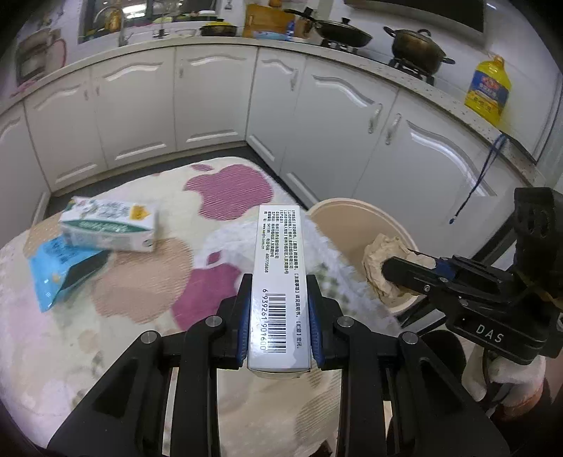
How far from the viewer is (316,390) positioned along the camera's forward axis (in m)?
0.15

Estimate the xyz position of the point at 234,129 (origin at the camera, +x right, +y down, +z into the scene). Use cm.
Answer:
(-28.8, -65.6, 128.0)

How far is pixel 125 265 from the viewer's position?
19.9 cm

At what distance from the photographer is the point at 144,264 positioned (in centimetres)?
20.7

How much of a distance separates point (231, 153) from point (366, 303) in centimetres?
130.0

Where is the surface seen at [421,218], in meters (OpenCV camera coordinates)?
(0.418, -0.034, 0.538)

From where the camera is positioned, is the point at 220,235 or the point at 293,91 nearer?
the point at 220,235

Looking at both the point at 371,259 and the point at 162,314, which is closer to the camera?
the point at 371,259

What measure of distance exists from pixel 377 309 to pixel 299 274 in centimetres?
16.6

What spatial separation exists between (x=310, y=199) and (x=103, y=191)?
1.15 metres

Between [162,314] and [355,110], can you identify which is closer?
[162,314]

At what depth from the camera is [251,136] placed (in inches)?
51.20

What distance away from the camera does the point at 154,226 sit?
20.2 centimetres

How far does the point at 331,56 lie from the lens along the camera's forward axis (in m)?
0.56

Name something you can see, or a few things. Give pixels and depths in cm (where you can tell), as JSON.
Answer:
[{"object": "table", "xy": [141, 281], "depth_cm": 19.2}, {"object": "blue packet", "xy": [60, 267]}, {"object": "carton", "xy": [109, 225], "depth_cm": 17.3}, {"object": "slim box", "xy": [280, 267], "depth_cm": 11.1}]

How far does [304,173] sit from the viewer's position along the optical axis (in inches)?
37.93

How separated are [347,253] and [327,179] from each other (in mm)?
401

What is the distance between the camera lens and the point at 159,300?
0.608 feet
